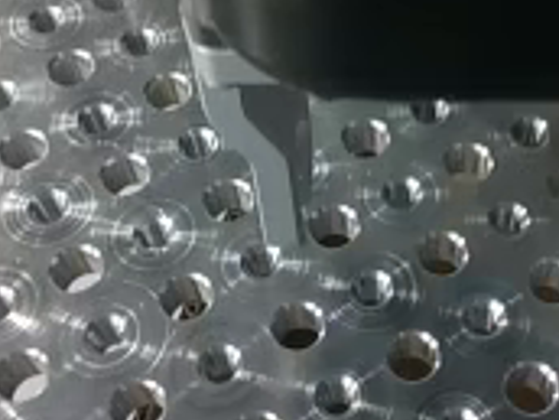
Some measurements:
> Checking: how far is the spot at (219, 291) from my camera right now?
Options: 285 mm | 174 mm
174 mm
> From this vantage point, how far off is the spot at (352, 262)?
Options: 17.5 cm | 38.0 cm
17.5 cm
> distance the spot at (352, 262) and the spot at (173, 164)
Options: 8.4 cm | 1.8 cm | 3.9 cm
3.9 cm
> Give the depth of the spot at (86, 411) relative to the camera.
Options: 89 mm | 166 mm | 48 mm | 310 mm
166 mm
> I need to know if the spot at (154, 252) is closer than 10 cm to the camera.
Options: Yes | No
No
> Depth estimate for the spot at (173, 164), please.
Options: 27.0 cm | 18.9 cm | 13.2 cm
18.9 cm
